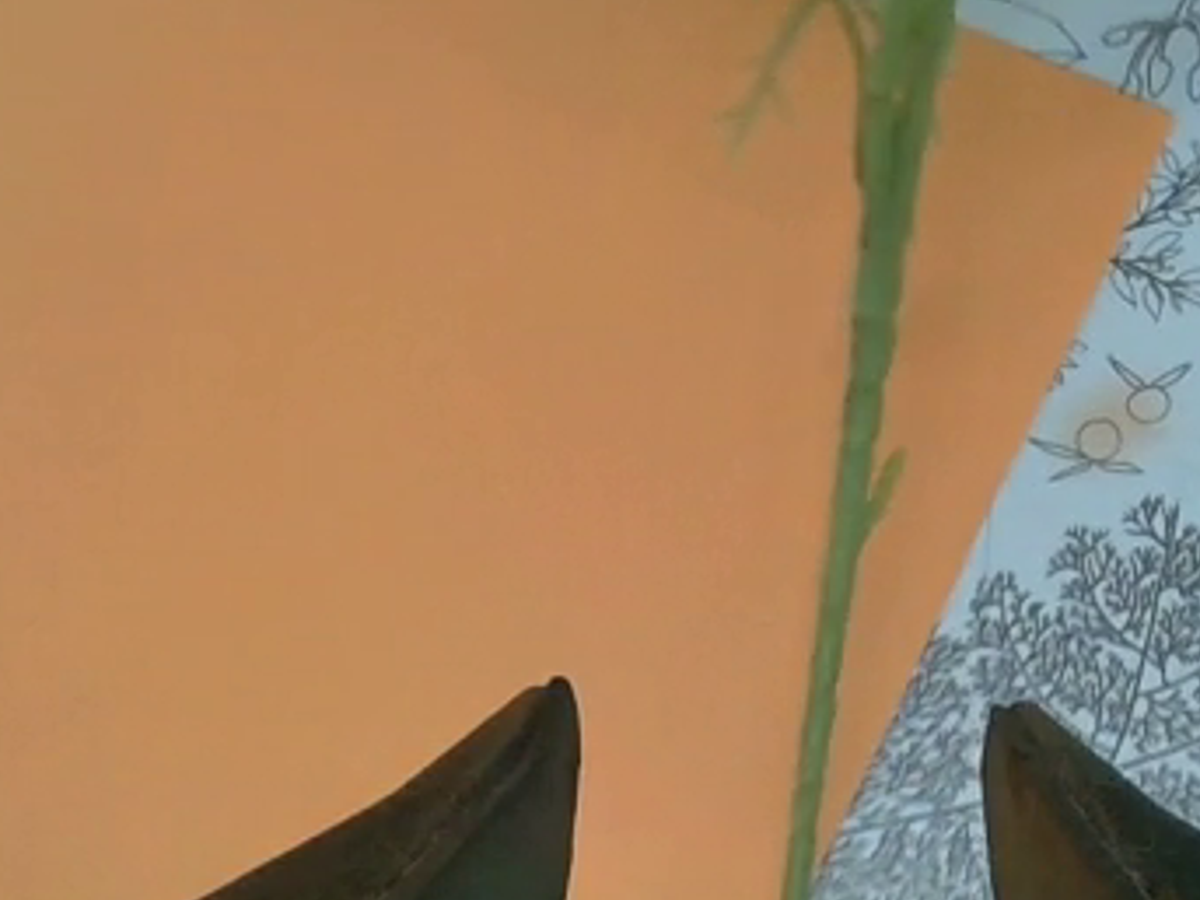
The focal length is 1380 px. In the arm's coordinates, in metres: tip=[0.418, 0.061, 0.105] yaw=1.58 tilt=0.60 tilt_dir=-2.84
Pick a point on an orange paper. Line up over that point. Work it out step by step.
Orange paper: pixel (246, 327)
Spot straight below the gripper: (875, 533)
Error right in the picture ≈ -0.104 m
Error up in the picture ≈ 0.031 m
Picture right, in the arm's axes = (cos(yaw), sin(yaw)) = (cos(1.58), sin(1.58)) = (-0.009, 1.000)
Picture up, in the arm's axes = (-sin(yaw), cos(yaw)) = (-1.000, -0.009)
Move = error right × picture right + error up × picture up = -0.104 × (-0.009, 1.000) + 0.031 × (-1.000, -0.009) = (-0.030, -0.104) m
New position = tip + move = (0.418, 0.061) + (-0.030, -0.104) = (0.388, -0.043) m
Length of the move = √((-0.030)² + (-0.104)²) = 0.108 m
Lined up to begin with (within 0.02 m)? 0.108 ≥ 0.02, so no
